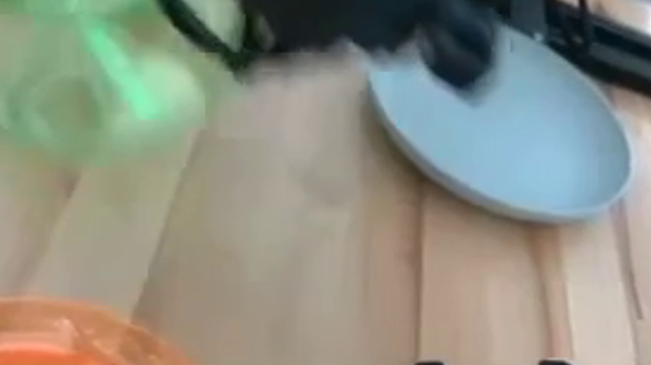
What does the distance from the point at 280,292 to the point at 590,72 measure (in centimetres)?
36.7

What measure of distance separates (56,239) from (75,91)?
0.104 meters

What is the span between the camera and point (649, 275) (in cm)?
47.5

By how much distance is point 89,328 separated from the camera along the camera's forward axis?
1.131 ft

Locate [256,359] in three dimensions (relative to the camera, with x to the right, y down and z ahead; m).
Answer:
(-0.031, 0.081, 0.355)

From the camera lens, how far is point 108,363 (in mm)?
335

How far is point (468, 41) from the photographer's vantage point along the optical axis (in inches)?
13.05

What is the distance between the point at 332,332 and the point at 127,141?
15.1cm

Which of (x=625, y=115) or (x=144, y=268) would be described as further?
(x=625, y=115)

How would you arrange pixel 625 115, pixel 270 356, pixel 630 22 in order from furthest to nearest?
pixel 630 22 > pixel 625 115 > pixel 270 356

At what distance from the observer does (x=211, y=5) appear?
53.3 centimetres

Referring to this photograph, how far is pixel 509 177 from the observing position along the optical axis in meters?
0.491

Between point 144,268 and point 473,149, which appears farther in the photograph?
point 473,149

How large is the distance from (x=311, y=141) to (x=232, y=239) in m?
0.094

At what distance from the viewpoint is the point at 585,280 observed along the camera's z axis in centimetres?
45.4

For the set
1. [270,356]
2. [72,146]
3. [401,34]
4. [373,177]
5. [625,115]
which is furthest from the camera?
[625,115]

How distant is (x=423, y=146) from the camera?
0.485 meters

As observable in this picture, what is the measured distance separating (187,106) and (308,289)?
139 millimetres

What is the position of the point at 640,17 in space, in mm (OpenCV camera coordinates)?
(294, -154, 702)

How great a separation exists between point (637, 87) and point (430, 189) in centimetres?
26.7

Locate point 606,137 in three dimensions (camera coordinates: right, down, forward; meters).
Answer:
(0.201, -0.033, 0.533)

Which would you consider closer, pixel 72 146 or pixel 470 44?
pixel 470 44

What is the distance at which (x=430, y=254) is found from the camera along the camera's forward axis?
43.3 centimetres
